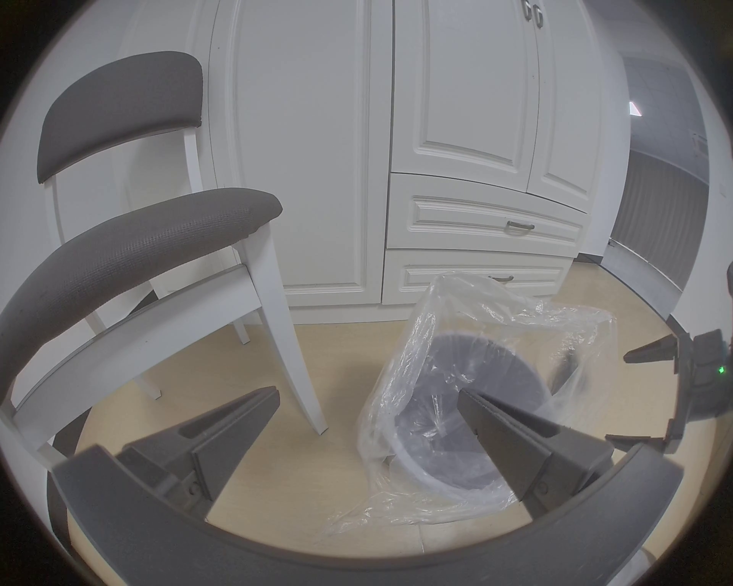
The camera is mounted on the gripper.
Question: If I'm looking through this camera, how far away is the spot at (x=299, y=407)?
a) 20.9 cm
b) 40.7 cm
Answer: b)

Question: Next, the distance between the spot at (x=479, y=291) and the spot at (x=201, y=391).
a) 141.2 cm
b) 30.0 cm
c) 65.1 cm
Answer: c)

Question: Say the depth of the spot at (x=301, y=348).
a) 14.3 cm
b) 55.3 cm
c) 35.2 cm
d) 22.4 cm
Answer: b)

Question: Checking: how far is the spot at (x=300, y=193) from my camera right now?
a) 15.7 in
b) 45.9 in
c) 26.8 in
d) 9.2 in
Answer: a)

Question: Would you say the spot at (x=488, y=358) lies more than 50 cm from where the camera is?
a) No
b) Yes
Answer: a)

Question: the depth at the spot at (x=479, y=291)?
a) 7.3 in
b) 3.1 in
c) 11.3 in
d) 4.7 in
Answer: a)

